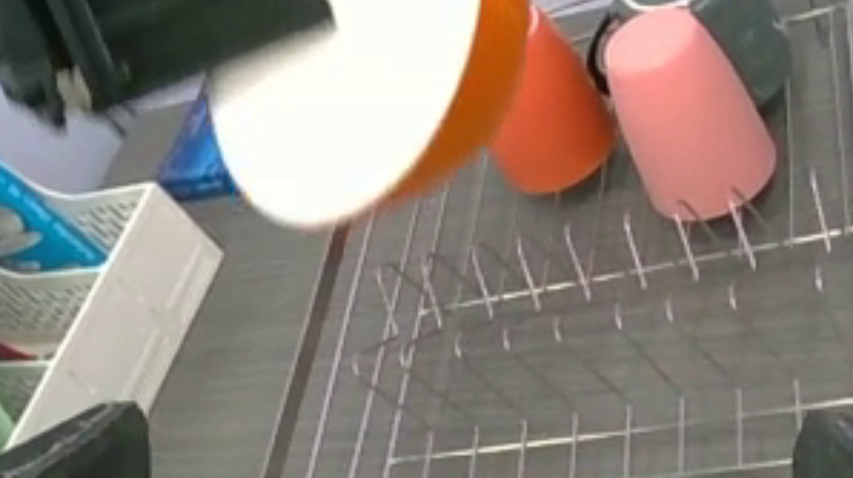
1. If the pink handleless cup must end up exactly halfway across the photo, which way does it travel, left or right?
left
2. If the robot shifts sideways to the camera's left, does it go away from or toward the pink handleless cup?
away from
